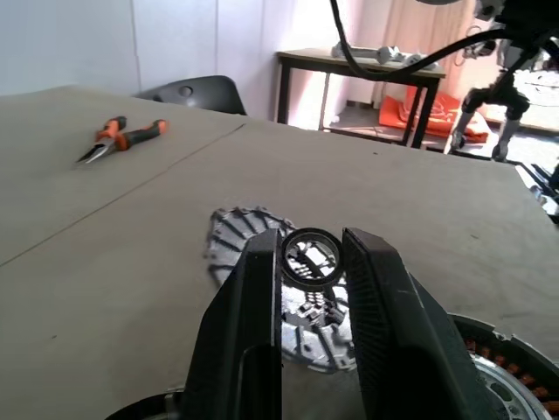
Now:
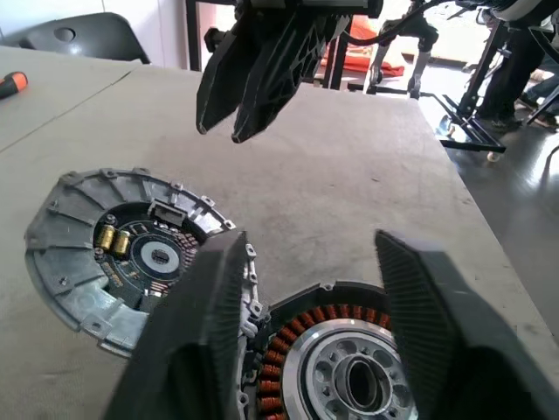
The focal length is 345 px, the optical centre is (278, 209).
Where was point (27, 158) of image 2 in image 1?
[168, 186]
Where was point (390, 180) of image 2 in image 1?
[491, 239]
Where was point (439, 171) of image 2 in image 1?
[543, 235]
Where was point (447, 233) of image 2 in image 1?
[557, 296]
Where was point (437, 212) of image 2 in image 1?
[543, 274]
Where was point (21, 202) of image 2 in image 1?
[166, 220]
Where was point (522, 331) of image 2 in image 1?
out of view
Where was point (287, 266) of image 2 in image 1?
hidden
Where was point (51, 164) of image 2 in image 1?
[186, 192]
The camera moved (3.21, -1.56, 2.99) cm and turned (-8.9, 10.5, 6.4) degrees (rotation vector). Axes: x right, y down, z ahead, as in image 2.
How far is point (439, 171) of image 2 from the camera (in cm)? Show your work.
Same point in image 1: (543, 235)
Lens distortion: too large to triangulate
Estimated depth ≈ 32.9 cm
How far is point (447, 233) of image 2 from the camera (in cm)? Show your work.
Same point in image 1: (557, 296)
Lens distortion: too large to triangulate
Estimated depth ≈ 25.4 cm
